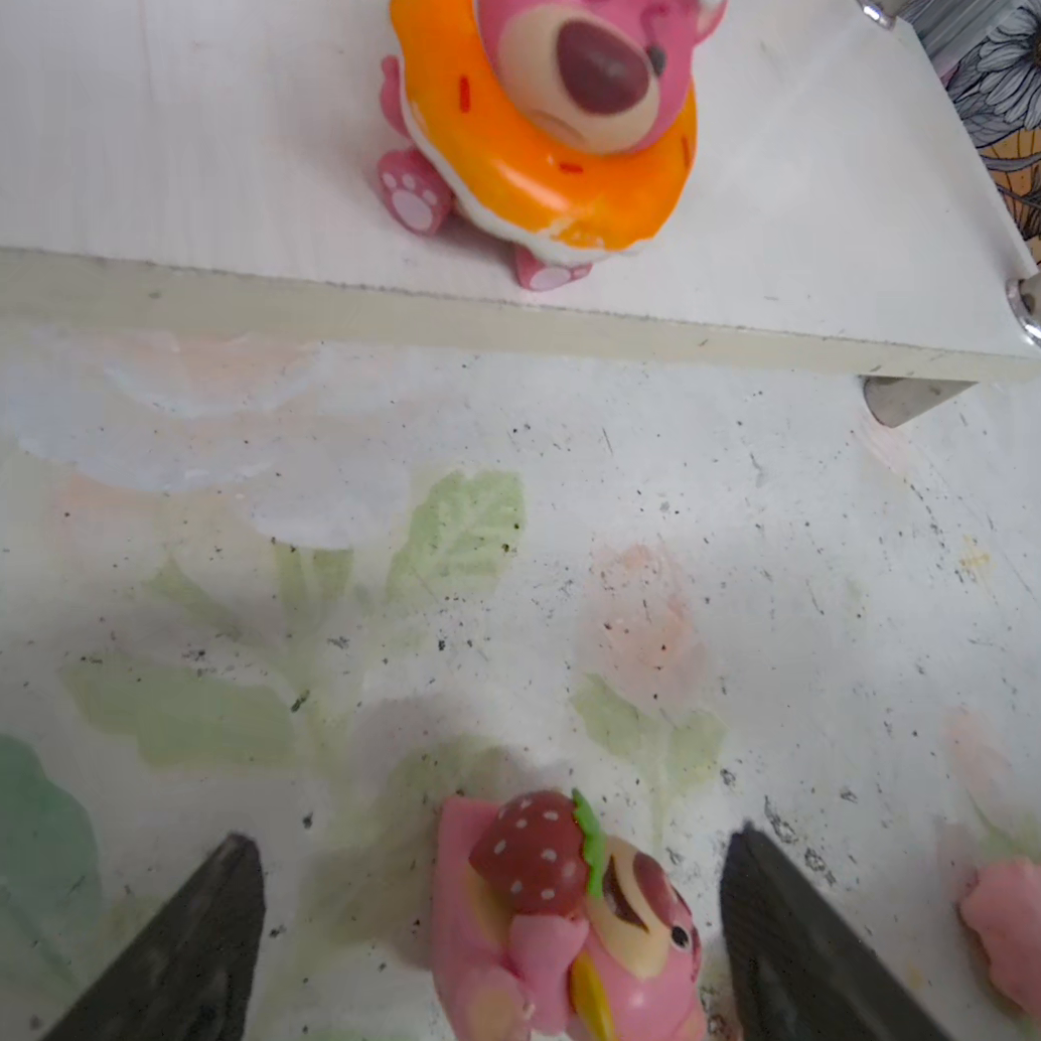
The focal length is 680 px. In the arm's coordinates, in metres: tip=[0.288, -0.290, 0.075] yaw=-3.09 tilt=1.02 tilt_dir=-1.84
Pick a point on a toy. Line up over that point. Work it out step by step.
Toy: pixel (566, 930)
Going straight down, the gripper lands at: (354, 878)
Offset right in the picture ≈ 0.028 m
Offset up in the picture ≈ -0.007 m
Picture right, in the arm's axes = (cos(yaw), sin(yaw)) = (cos(-3.09), sin(-3.09)) = (-0.999, -0.052)
Picture up, in the arm's axes = (-sin(yaw), cos(yaw)) = (0.052, -0.999)
Move = offset right × picture right + offset up × picture up = 0.028 × (-0.999, -0.052) + (-0.007) × (0.052, -0.999) = (-0.028, 0.006) m
Goal = tip + move = (0.288, -0.290) + (-0.028, 0.006) = (0.260, -0.284) m
Distance to move = √((-0.028)² + 0.006²) = 0.029 m
Lined up before moving (within 0.02 m)? 0.029 ≥ 0.02, so no
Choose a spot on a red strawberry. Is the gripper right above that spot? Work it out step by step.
Red strawberry: pixel (526, 855)
Going straight down, the gripper lands at: (354, 878)
Offset right in the picture ≈ 0.020 m
Offset up in the picture ≈ 0.004 m
Picture right, in the arm's axes = (cos(yaw), sin(yaw)) = (cos(-3.09), sin(-3.09)) = (-0.999, -0.052)
Picture up, in the arm's axes = (-sin(yaw), cos(yaw)) = (0.052, -0.999)
Move = offset right × picture right + offset up × picture up = 0.020 × (-0.999, -0.052) + 0.004 × (0.052, -0.999) = (-0.020, -0.005) m
Goal = tip + move = (0.288, -0.290) + (-0.020, -0.005) = (0.268, -0.295) m
Distance to move = √((-0.020)² + (-0.005)²) = 0.021 m
Lined up (within 0.02 m)? 0.021 ≥ 0.02, so no
